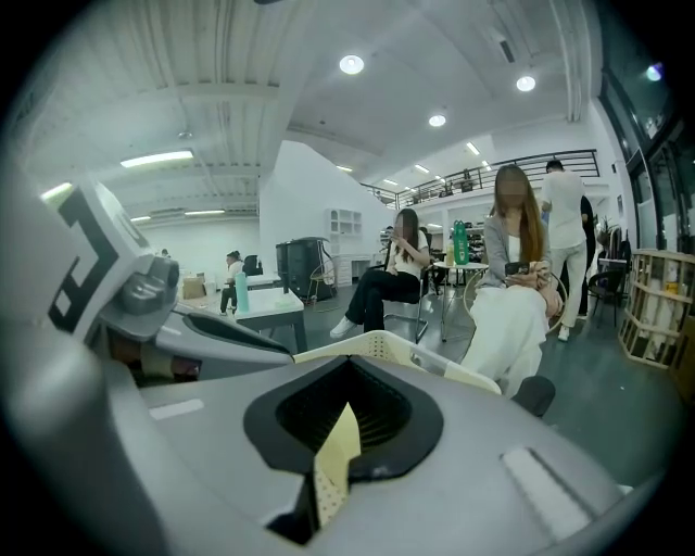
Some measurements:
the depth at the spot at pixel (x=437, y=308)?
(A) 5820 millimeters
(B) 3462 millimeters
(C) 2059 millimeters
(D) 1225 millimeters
C
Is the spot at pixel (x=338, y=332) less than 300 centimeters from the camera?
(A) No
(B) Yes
B
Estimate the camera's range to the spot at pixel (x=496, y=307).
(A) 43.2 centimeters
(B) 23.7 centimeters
A
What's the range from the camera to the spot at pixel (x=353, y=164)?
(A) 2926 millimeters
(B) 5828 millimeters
B
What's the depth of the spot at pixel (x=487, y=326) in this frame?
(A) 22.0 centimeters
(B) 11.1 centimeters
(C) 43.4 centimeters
C
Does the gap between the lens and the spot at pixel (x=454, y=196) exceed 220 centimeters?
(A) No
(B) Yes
B
